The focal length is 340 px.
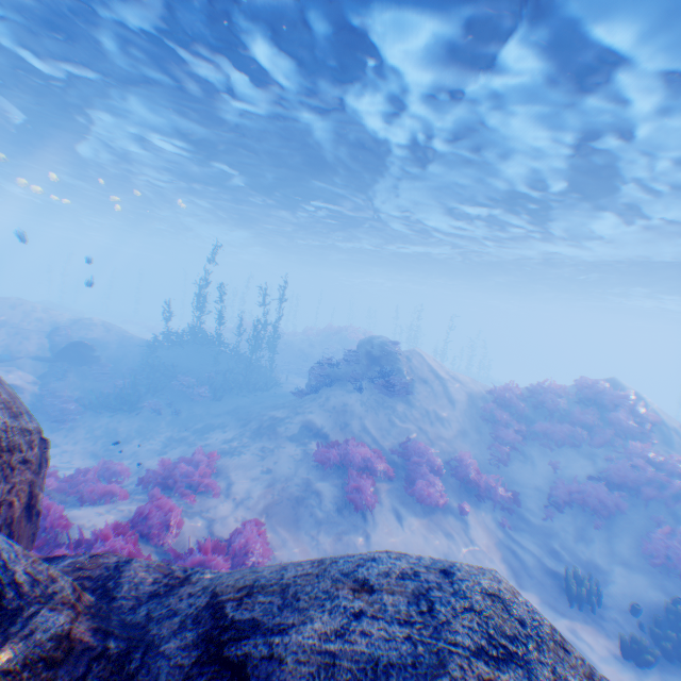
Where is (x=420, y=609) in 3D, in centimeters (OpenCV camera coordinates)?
(62, 208, 264)

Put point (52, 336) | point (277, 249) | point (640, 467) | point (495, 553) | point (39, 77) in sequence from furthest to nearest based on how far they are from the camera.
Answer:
point (277, 249), point (52, 336), point (39, 77), point (640, 467), point (495, 553)

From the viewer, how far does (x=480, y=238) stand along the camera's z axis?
25.0m

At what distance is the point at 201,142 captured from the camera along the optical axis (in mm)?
16453

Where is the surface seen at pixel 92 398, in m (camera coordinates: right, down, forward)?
(-12.84, 3.00, 17.59)

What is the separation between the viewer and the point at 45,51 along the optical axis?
11477 millimetres

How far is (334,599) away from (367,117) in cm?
1391

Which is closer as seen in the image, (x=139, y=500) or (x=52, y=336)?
(x=139, y=500)

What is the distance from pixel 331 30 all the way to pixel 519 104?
234 inches

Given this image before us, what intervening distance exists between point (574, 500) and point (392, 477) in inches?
249

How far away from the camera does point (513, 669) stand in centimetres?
242

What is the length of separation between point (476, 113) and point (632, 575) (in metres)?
14.5

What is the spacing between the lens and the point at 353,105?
11688 mm

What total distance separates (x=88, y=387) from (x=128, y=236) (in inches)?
1935

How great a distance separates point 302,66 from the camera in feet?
33.4

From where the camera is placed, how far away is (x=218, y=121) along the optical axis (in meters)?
14.3

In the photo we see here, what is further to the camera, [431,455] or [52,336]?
[52,336]

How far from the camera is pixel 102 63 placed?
11.6 meters

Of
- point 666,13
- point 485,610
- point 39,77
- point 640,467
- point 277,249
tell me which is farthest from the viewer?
point 277,249

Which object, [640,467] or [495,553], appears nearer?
[495,553]

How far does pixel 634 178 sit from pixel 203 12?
1590 centimetres

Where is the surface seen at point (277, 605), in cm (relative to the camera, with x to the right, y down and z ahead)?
(-50, 209, 268)

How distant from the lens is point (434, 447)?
42.9 ft
